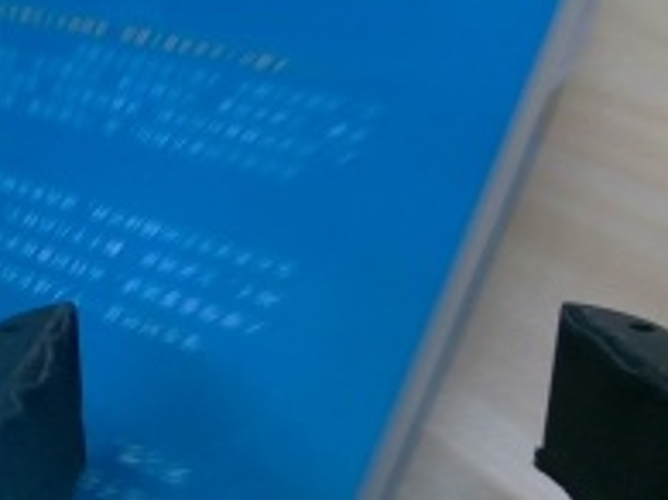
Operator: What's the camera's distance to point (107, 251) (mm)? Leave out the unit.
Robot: 117
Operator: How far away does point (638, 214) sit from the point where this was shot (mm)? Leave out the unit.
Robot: 165
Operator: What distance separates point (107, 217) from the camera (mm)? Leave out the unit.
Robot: 123
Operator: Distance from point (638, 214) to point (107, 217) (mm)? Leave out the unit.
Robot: 110
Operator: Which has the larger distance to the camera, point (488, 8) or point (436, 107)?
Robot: point (488, 8)
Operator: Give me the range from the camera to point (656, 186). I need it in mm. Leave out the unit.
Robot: 169
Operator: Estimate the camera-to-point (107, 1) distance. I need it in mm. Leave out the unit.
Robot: 171
